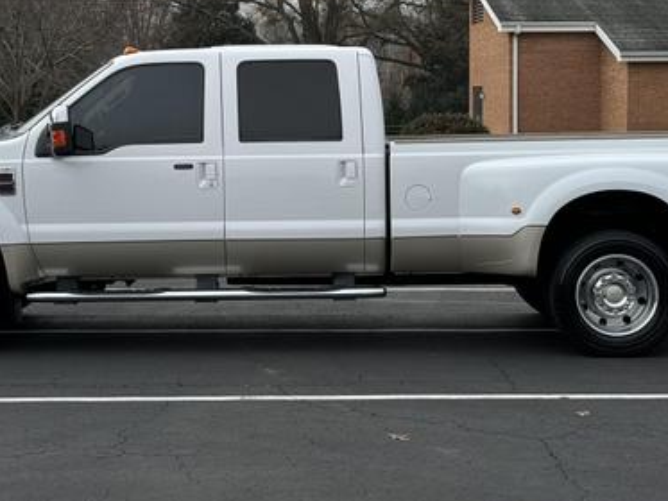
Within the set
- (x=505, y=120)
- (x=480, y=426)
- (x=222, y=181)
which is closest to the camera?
(x=480, y=426)

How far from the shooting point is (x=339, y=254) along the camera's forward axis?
27.6 ft

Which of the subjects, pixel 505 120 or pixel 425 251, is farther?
pixel 505 120

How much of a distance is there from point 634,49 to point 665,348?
76.1 feet

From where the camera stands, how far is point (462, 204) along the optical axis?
8389mm

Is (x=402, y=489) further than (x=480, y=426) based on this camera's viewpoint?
No

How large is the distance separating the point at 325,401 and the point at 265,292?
143cm

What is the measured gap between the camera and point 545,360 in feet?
28.1

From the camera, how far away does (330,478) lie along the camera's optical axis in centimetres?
566

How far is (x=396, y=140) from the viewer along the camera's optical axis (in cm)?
853

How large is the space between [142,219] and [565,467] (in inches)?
148

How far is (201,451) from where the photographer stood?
6.11m

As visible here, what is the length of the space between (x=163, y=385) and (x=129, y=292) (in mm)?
950

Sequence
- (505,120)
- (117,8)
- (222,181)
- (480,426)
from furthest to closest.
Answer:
(117,8) → (505,120) → (222,181) → (480,426)

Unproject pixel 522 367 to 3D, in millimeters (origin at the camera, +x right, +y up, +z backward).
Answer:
(1320, -821, -8298)

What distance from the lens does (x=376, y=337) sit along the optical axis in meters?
9.52

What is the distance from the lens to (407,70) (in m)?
59.6

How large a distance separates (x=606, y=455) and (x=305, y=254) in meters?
3.02

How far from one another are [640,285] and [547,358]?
86 centimetres

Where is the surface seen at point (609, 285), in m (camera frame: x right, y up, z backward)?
(2.00, -0.25, -8.55)

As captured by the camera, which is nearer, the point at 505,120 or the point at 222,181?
the point at 222,181

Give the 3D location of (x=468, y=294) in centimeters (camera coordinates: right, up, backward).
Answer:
(136, -44, -1194)

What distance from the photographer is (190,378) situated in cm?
793
